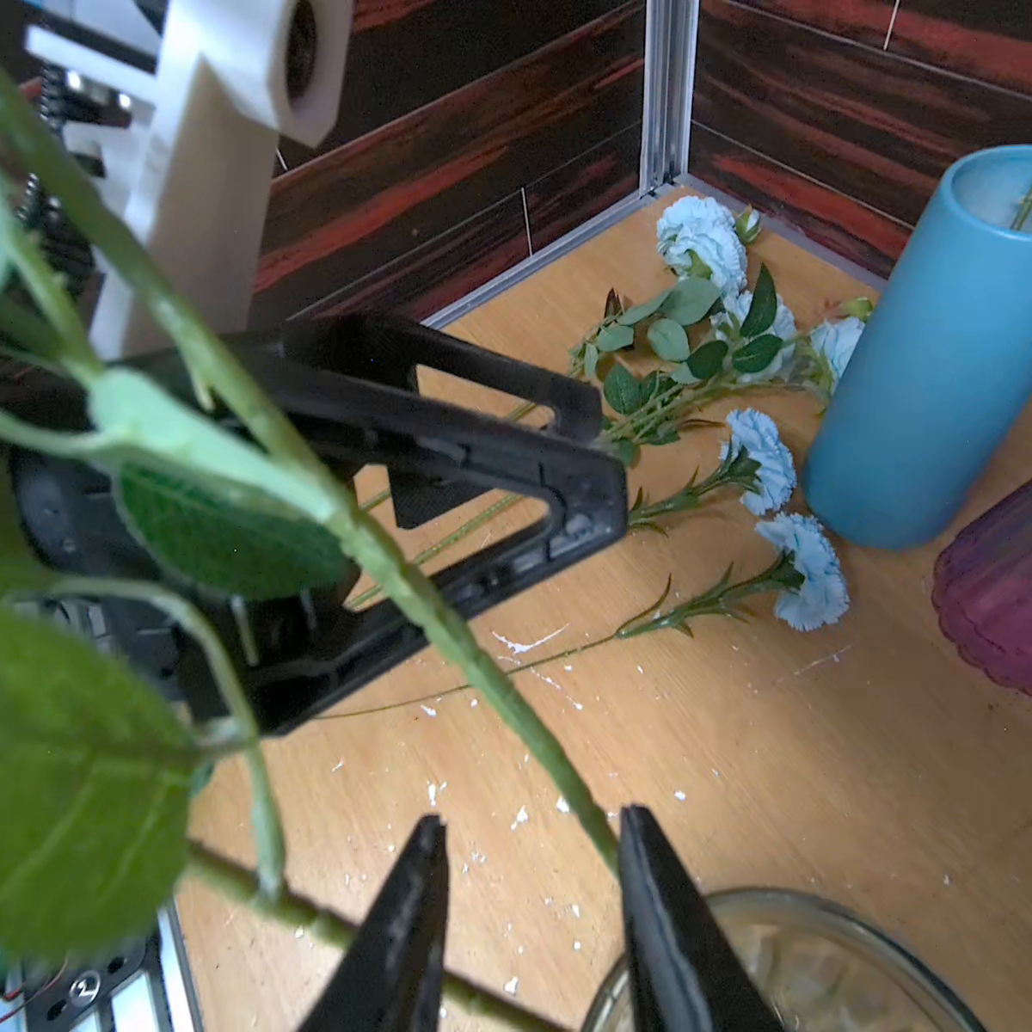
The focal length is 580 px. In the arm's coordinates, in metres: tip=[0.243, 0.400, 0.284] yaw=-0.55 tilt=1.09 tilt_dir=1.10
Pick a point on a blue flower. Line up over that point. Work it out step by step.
Blue flower: at (810, 607)
Spot straight below the gripper: (591, 922)
Offset right in the picture ≈ 0.146 m
Offset up in the picture ≈ 0.153 m
Picture right, in the arm's axes = (cos(yaw), sin(yaw)) = (cos(-0.55), sin(-0.55)) = (0.853, -0.523)
Picture up, in the arm's axes = (-sin(yaw), cos(yaw)) = (0.523, 0.853)
Move = offset right * picture right + offset up * picture up = 0.146 * (0.853, -0.523) + 0.153 * (0.523, 0.853) = (0.205, 0.054) m
Target = tip + move = (0.243, 0.400) + (0.205, 0.054) = (0.448, 0.454) m
Distance to move = sqrt(0.205^2 + 0.054^2) = 0.212 m
Lined up to begin with (within 0.02 m)? 0.212 >= 0.02, so no
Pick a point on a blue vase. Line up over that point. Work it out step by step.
Blue vase: at (987, 288)
Spot straight below the gripper: (591, 922)
Offset right in the picture ≈ 0.203 m
Offset up in the picture ≈ 0.222 m
Picture right, in the arm's axes = (cos(yaw), sin(yaw)) = (cos(-0.55), sin(-0.55)) = (0.853, -0.523)
Picture up, in the arm's axes = (-sin(yaw), cos(yaw)) = (0.523, 0.853)
Move = offset right * picture right + offset up * picture up = 0.203 * (0.853, -0.523) + 0.222 * (0.523, 0.853) = (0.289, 0.083) m
Target = tip + move = (0.243, 0.400) + (0.289, 0.083) = (0.532, 0.483) m
Distance to move = sqrt(0.289^2 + 0.083^2) = 0.301 m
Lined up to begin with (within 0.02 m)? 0.301 >= 0.02, so no
